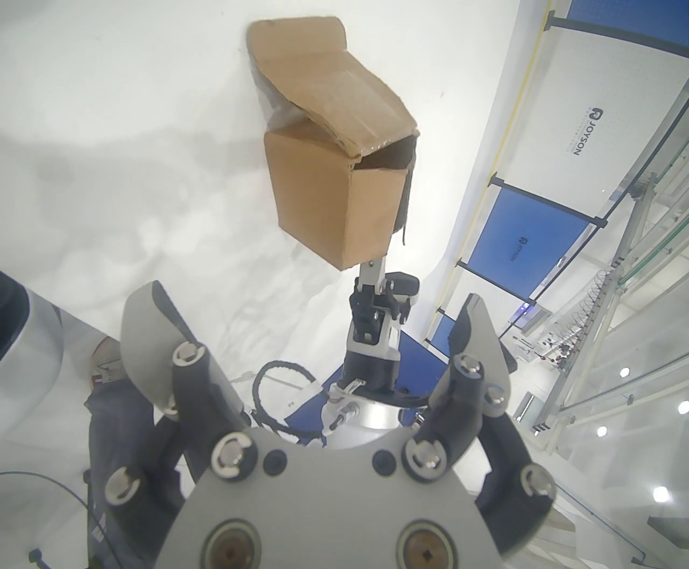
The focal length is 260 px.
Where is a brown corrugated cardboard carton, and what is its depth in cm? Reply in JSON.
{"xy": [341, 168], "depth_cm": 14.9}
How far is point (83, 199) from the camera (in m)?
0.128
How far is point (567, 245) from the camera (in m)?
2.615
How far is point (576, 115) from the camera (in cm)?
198.4
